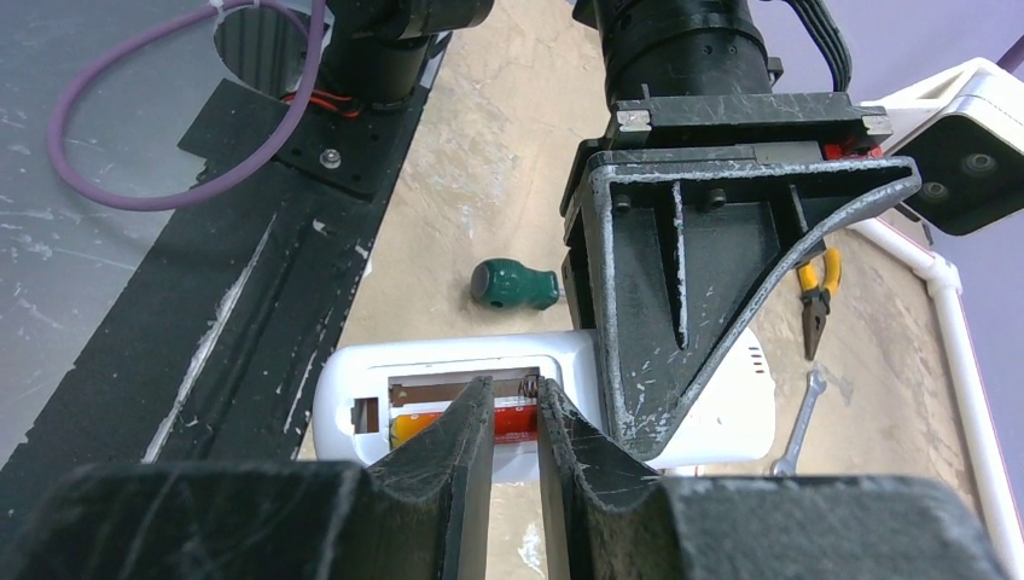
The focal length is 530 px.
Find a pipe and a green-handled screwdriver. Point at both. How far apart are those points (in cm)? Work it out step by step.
Pipe: at (932, 268), depth ~ 64.6 cm
Green-handled screwdriver: at (506, 284), depth ~ 33.7 cm
Difference across the image ~ 52.3 cm
Depth difference = 64.6 - 33.7 = 30.9 cm
Total distance = sqrt(difference across the image**2 + depth difference**2) = sqrt(52.3**2 + 30.9**2) = 60.7 cm
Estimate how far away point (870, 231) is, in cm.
62.8
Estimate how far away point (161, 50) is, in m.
0.332
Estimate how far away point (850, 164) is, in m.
0.152
